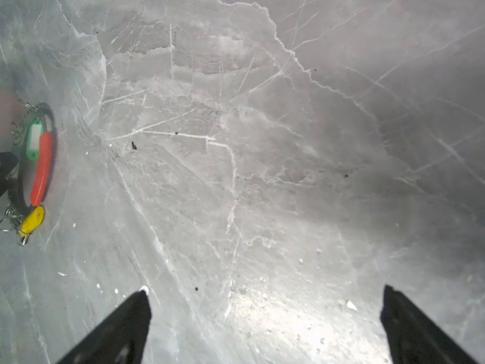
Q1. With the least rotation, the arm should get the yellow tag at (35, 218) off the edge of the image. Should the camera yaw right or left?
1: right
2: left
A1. 1

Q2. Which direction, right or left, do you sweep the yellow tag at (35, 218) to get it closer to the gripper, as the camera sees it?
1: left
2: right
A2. 2

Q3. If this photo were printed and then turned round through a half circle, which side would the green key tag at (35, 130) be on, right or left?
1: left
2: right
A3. 2

